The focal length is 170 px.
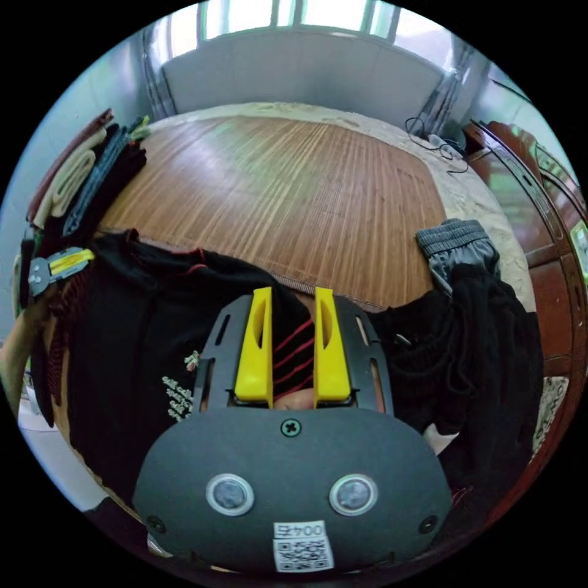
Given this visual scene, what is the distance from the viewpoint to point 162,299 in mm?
164

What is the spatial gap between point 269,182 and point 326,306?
0.764 ft

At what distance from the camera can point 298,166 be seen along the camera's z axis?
0.808 feet

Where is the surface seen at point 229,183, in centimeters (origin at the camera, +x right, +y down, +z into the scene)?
(-10.6, -18.5, 22.6)

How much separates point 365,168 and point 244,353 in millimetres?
378

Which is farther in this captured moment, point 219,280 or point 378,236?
point 378,236

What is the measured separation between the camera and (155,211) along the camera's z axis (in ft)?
0.680

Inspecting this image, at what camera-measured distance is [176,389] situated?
144 mm

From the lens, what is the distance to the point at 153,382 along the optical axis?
0.142 meters

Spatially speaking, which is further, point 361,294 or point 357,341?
point 361,294

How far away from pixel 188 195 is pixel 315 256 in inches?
9.09

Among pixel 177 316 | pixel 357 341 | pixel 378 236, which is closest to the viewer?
pixel 357 341

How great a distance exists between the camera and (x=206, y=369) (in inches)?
2.61

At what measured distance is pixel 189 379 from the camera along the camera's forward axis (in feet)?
0.486

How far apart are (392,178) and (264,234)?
0.298 metres

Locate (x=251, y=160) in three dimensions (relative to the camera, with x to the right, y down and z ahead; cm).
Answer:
(-8.2, -25.5, 24.8)

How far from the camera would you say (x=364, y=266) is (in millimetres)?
196

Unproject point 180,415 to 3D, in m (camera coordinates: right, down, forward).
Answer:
(-0.126, 0.128, 0.136)

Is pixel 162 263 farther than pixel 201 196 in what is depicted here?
No

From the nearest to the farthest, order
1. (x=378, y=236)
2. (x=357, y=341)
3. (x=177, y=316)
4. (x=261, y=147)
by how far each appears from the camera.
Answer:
1. (x=357, y=341)
2. (x=177, y=316)
3. (x=378, y=236)
4. (x=261, y=147)

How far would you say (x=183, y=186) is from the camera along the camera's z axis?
224mm

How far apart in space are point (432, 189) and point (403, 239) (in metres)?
0.246

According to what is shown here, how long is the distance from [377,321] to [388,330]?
0.016 m
